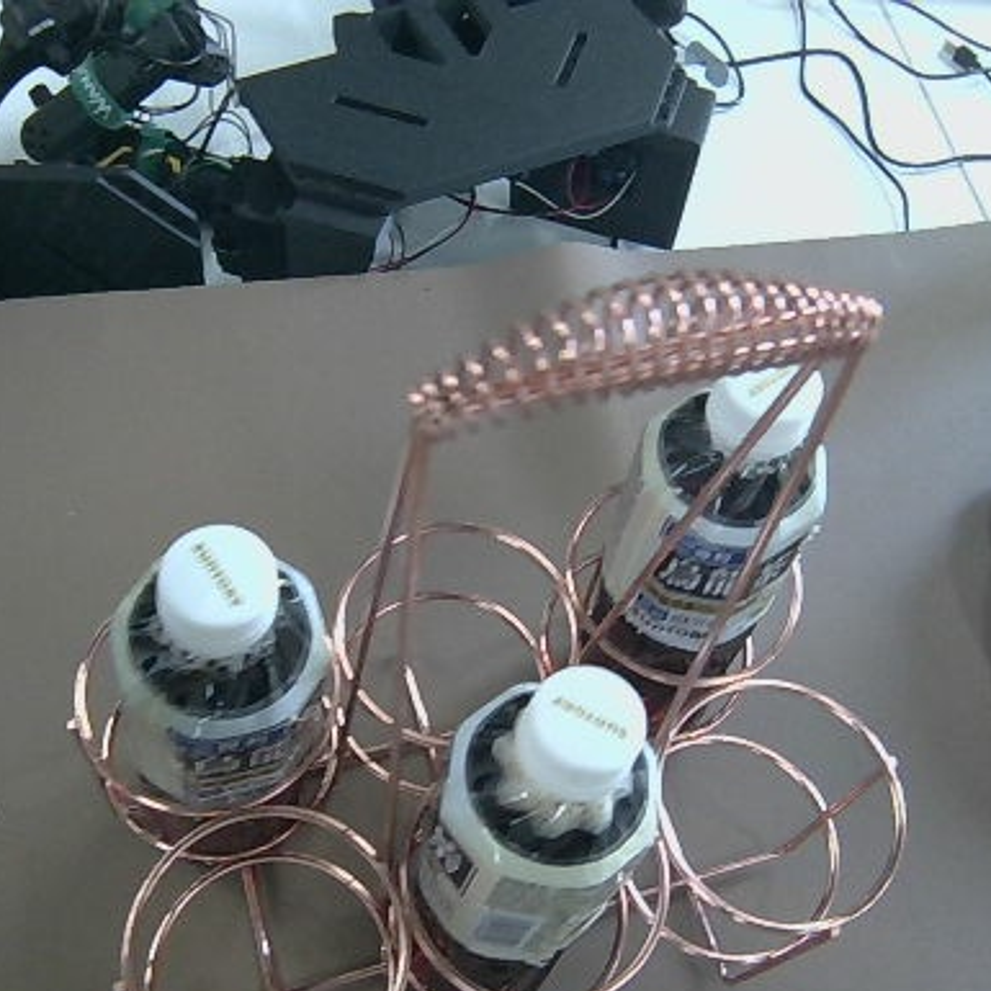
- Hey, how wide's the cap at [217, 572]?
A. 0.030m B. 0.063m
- A
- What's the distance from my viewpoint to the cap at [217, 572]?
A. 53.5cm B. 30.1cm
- B
